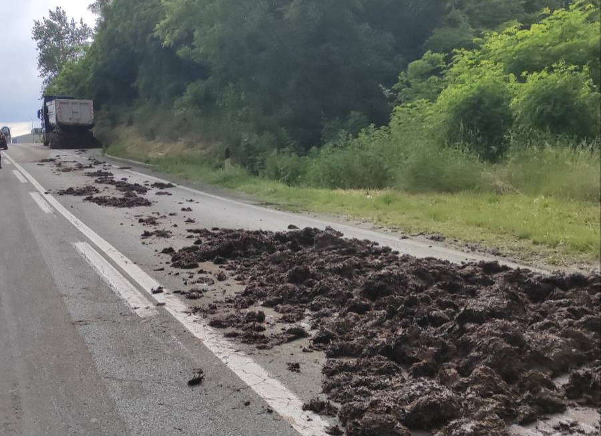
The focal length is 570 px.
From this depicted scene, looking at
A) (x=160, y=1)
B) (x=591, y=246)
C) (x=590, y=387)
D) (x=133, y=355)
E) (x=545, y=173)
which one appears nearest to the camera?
(x=590, y=387)

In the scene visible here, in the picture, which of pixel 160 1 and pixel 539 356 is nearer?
pixel 539 356

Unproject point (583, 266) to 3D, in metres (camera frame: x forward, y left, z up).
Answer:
(6.46, -3.20, -0.55)

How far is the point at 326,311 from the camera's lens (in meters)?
5.34

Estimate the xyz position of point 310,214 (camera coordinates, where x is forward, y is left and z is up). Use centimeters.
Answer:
(1179, -20, 7)

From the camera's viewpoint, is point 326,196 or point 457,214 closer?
point 457,214

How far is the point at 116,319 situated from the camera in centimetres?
538

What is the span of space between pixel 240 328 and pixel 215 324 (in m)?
0.25

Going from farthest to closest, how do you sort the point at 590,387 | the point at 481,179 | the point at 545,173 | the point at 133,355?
1. the point at 481,179
2. the point at 545,173
3. the point at 133,355
4. the point at 590,387

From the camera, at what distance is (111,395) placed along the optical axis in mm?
3848

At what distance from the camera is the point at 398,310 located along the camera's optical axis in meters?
5.02

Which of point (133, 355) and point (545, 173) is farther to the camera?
point (545, 173)

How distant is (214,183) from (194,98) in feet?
51.6

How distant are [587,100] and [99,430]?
9.06 m

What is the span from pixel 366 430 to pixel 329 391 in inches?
23.8

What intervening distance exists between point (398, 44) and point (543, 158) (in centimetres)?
1770

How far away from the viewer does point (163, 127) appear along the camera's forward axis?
3694 centimetres

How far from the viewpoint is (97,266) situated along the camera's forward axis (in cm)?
746

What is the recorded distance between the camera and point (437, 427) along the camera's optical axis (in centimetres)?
329

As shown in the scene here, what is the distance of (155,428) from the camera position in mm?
3410

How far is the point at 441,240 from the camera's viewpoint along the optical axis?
28.0 ft

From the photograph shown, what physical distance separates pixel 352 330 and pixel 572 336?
5.49 ft

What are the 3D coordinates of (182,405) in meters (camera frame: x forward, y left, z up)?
(3.67, 0.76, -1.20)
